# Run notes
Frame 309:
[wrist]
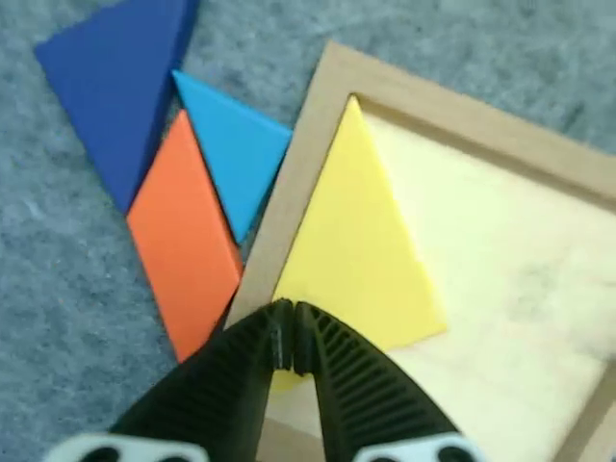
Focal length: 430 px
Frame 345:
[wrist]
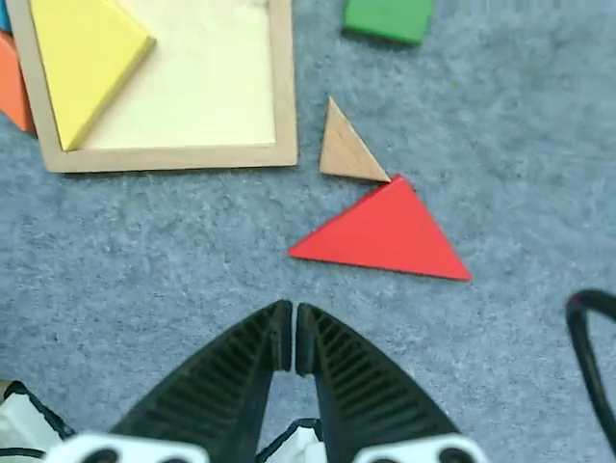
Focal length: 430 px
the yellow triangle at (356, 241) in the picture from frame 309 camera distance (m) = 0.109
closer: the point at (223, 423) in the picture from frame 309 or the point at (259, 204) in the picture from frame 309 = point at (223, 423) in the picture from frame 309
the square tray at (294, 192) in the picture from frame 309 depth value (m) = 0.106
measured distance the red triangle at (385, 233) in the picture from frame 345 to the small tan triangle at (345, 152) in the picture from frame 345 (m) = 0.044
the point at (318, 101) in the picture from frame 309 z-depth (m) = 0.101
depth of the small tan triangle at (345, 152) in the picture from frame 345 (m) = 0.199
